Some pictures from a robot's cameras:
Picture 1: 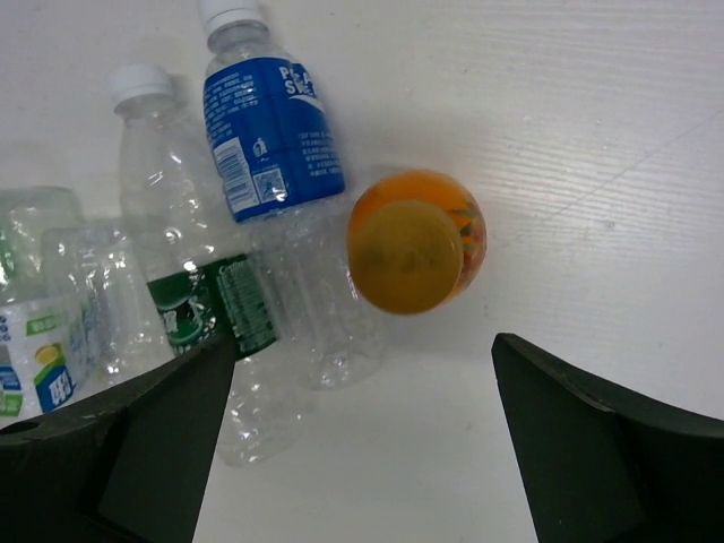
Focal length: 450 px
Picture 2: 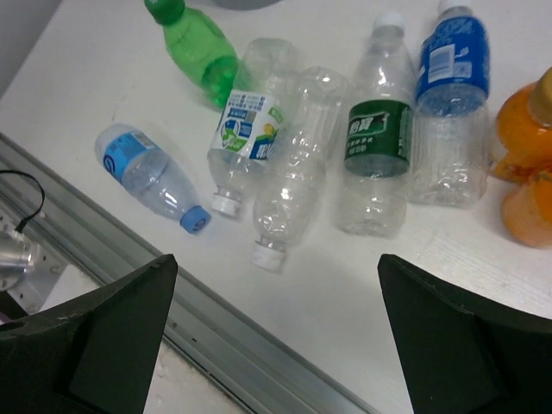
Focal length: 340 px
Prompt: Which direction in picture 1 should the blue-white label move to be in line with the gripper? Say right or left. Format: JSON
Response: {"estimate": "right"}

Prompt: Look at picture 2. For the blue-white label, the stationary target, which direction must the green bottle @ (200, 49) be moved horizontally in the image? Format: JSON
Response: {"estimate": "right"}

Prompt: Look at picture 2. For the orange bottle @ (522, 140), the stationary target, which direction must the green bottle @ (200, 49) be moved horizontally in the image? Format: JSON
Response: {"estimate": "right"}

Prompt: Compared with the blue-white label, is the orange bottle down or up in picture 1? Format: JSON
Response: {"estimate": "down"}

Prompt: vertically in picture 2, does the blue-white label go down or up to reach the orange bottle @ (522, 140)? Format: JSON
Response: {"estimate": "down"}

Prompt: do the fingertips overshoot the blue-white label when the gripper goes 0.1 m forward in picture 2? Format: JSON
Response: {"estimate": false}

